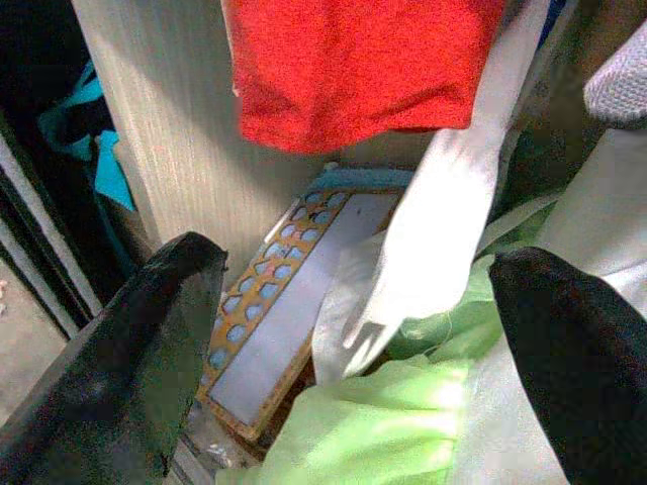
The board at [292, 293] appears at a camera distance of 56.2cm.
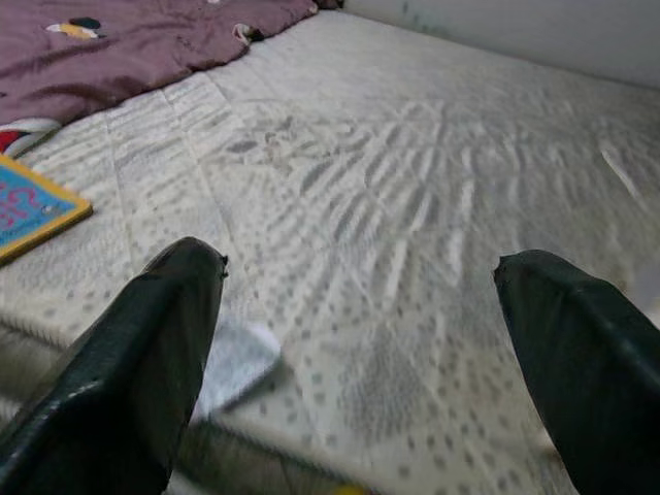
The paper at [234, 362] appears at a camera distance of 31.3cm.
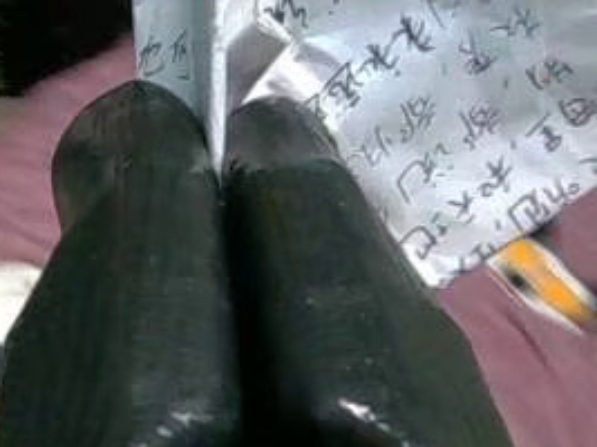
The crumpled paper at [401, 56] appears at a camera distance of 12.2cm.
